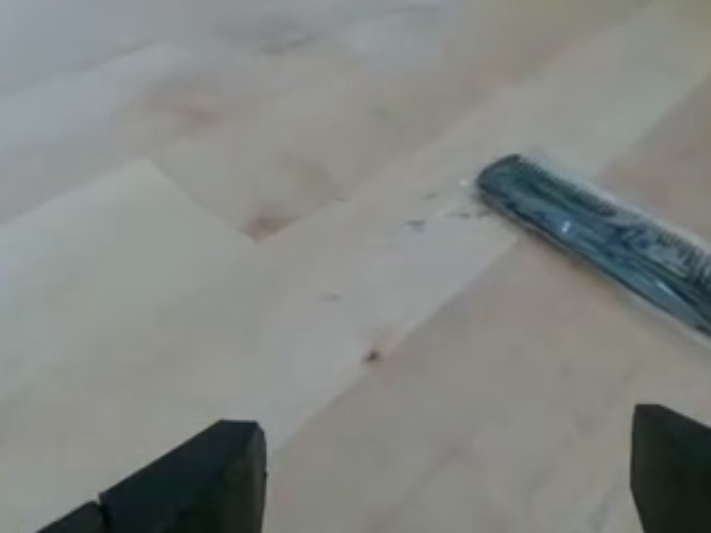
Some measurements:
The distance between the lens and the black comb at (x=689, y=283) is 19.7 centimetres.
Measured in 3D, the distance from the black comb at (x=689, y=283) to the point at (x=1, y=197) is 18.5 centimetres.
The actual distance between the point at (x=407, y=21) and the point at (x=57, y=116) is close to 13.8 centimetres.
